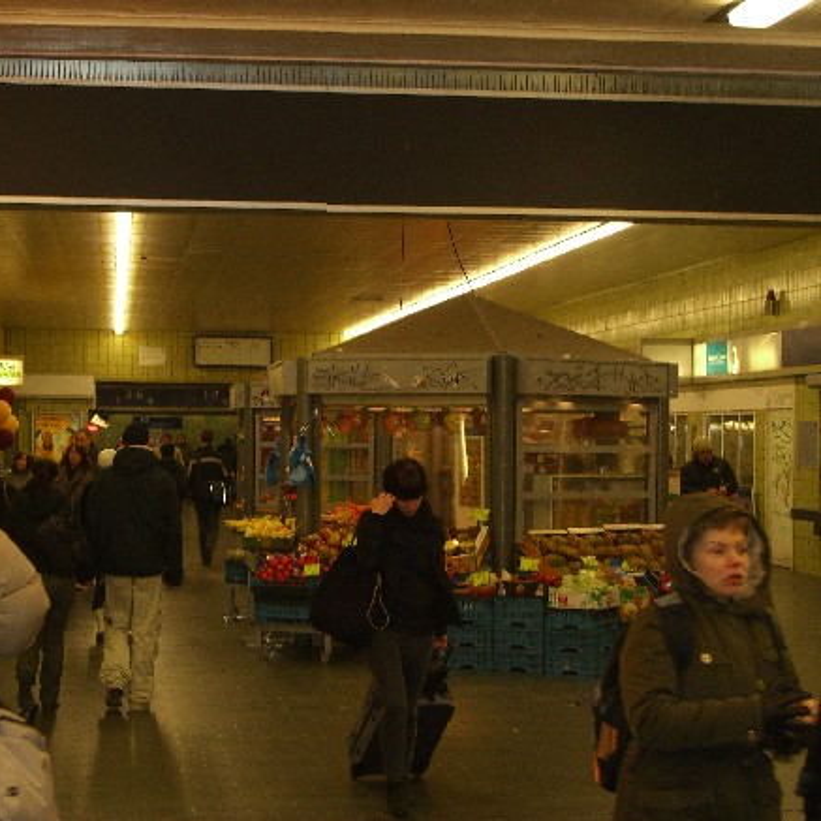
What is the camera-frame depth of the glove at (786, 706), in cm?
490.0
